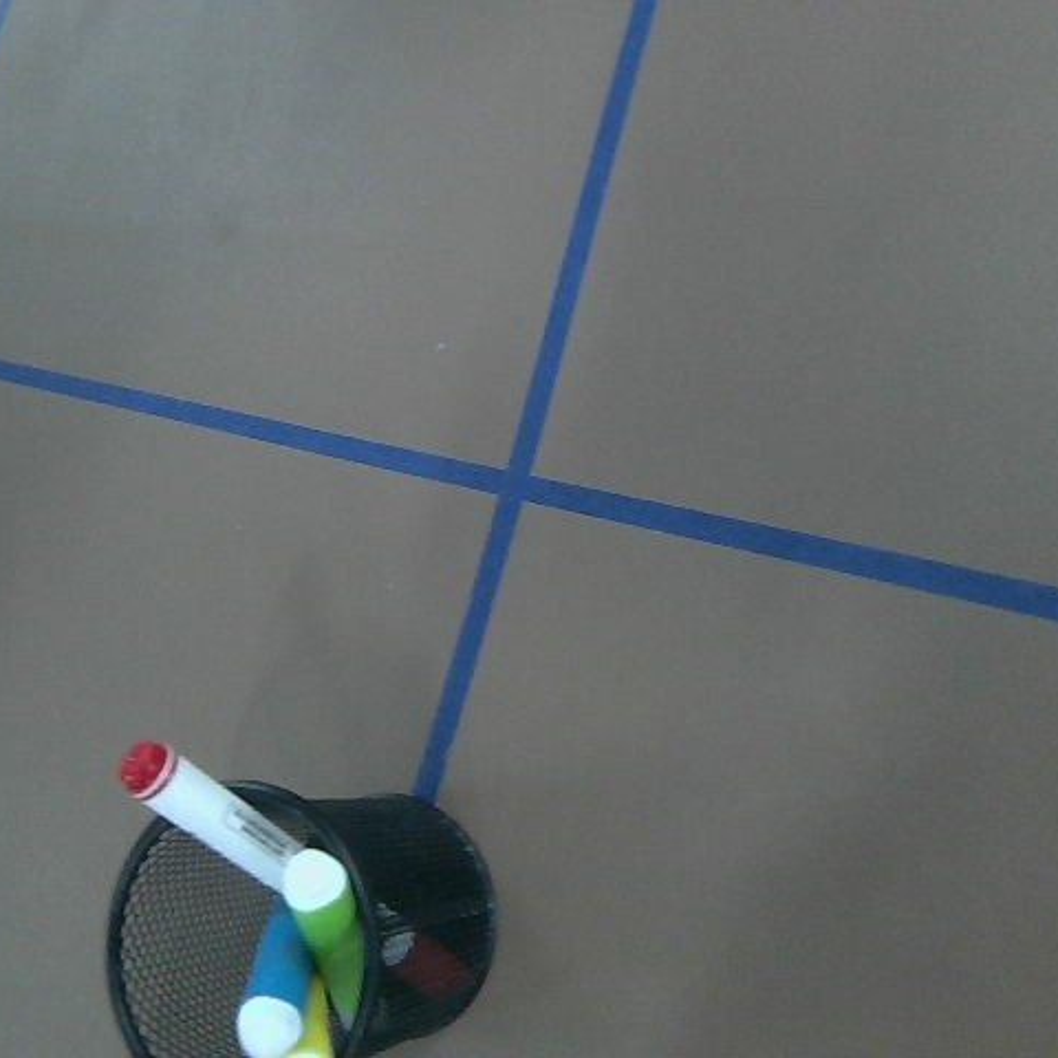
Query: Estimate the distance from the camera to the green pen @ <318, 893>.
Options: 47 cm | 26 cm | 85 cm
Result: 26 cm
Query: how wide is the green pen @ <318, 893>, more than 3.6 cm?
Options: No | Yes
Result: No
